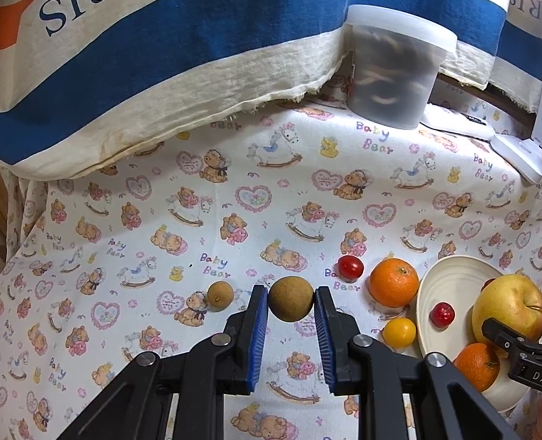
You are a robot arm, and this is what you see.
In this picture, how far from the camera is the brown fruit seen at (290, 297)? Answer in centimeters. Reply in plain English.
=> The camera's distance to the brown fruit seen at (290, 297) comes out to 11.1 cm.
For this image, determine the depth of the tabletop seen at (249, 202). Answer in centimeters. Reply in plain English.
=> Relative to the camera, the tabletop seen at (249, 202) sits at a depth of 25.3 cm.
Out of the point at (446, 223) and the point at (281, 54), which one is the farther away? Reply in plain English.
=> Between the point at (446, 223) and the point at (281, 54), the more distant from the lens is the point at (446, 223).
